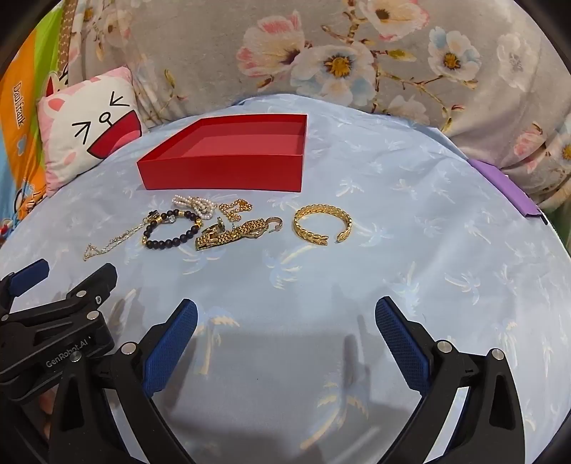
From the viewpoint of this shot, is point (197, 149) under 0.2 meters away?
no
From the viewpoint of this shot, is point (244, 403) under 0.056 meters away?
no
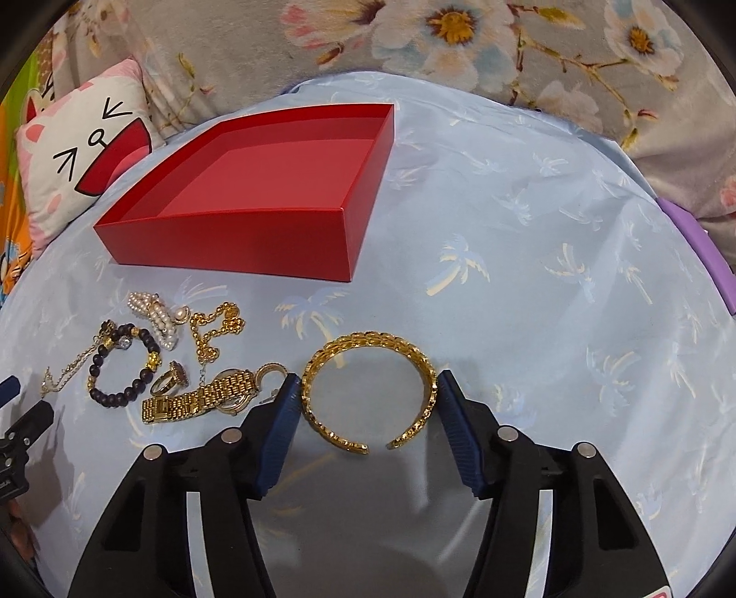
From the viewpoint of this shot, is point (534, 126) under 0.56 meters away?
yes
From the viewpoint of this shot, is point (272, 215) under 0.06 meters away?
no
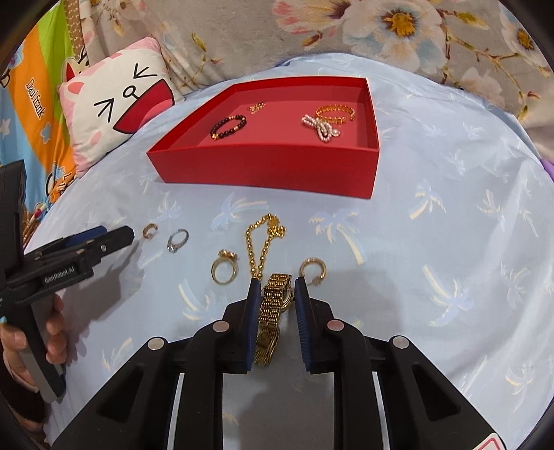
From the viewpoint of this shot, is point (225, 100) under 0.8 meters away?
yes
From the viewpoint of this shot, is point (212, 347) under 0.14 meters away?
yes
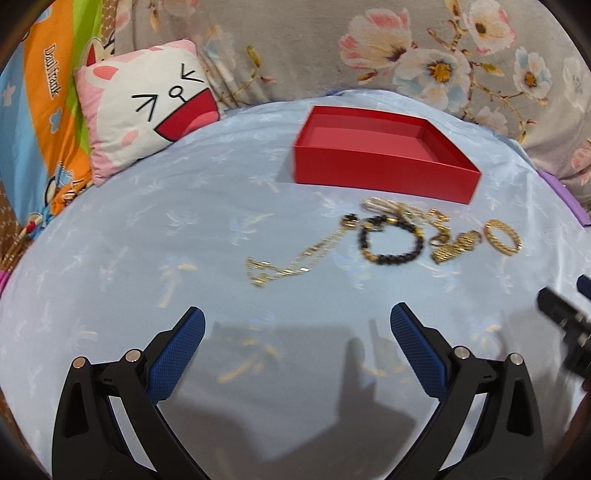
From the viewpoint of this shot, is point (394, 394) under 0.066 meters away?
no
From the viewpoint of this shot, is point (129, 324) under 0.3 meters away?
yes
